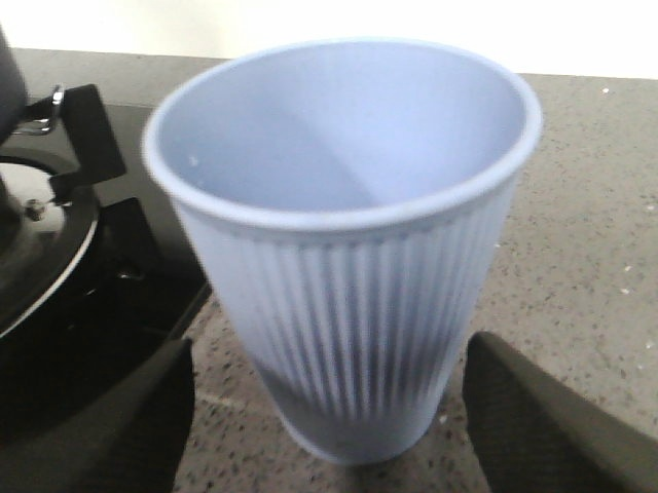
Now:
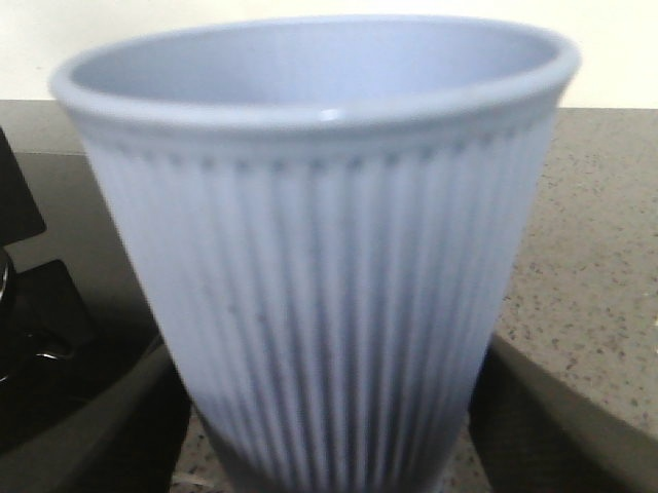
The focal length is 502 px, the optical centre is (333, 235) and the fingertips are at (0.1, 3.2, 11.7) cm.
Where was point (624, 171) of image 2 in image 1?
[626, 138]
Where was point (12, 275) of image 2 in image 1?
[100, 214]
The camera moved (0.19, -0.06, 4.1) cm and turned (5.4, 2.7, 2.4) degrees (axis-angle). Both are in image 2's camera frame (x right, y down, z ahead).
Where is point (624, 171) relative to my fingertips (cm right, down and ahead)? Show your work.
Match in image 1: (626, 138)
Lens distortion: small
Without the rotation = (626, 138) rotated by (-5.4, -2.7, -2.4) degrees = (588, 177)
Disparity in x = 588 − 624 = -36 px
Pixels from centre = 588 − 333 = 255 px
Depth = (focal length × move right − pixels from centre × move ahead) / disparity = (502 × 0.19 − 255 × 4.1) / (-36) = (95.38 − 1045.5) / (-36) = -950.12 / (-36) = 26.4 cm
Right of the camera ≈ 15.1 cm
Down from the camera ≈ -3.4 cm
From the fingertips = (right, down, depth) − fingertips = (15.1, -3.4, 26.4) − (0.1, 3.2, 11.7) = (15.0, -6.6, 14.7) cm
Between the fingers? no
